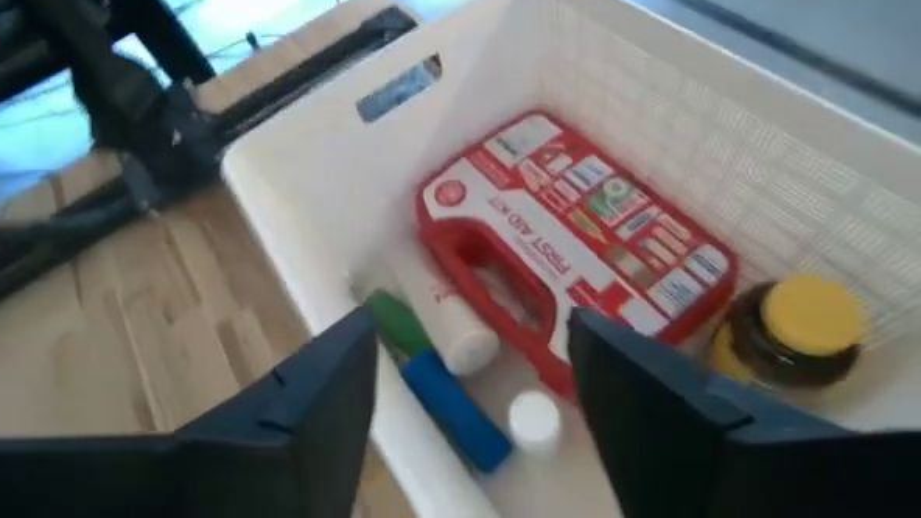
To aim the arm at the amber yellow-capped bottle seen at x=797, y=329, jog it 7.8 inches to the right and 3.6 inches down.
The along-axis distance from the fingertips to the amber yellow-capped bottle seen at x=797, y=329 works out to 5.9 inches.
